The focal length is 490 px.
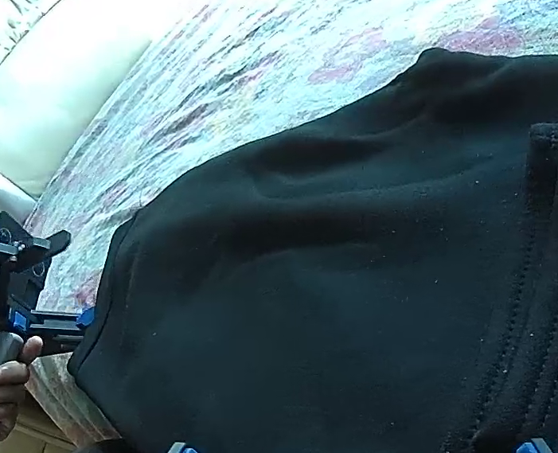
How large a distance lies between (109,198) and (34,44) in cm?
65.6

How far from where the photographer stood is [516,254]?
6.13 inches

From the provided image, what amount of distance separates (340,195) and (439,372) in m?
0.100

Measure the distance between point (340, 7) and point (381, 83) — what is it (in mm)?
192

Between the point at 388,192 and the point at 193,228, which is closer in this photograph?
the point at 388,192

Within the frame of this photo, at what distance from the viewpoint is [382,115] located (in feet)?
0.818

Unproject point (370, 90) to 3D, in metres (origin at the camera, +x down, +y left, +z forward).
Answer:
(-0.092, -0.057, 0.315)

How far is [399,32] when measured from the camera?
33.8 cm

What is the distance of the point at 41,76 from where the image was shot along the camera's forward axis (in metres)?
0.980

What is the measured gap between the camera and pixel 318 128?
272 millimetres

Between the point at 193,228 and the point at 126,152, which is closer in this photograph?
the point at 193,228

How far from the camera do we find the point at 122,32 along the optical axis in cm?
108.5

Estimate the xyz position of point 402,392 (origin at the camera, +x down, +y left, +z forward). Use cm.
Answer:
(5.5, -4.1, 15.4)

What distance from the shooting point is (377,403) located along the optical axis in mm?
158

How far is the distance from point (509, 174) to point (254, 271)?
124 mm

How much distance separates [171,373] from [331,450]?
0.345 feet

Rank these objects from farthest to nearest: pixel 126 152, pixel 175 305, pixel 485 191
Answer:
1. pixel 126 152
2. pixel 175 305
3. pixel 485 191

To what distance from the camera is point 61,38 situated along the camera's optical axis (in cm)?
101.5

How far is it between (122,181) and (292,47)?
0.271 meters

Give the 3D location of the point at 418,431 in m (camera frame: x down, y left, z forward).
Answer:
(0.064, -0.044, 0.142)

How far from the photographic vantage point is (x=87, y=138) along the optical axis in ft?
2.967

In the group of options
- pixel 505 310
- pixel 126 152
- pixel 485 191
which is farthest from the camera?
pixel 126 152

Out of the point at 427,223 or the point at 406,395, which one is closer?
the point at 406,395
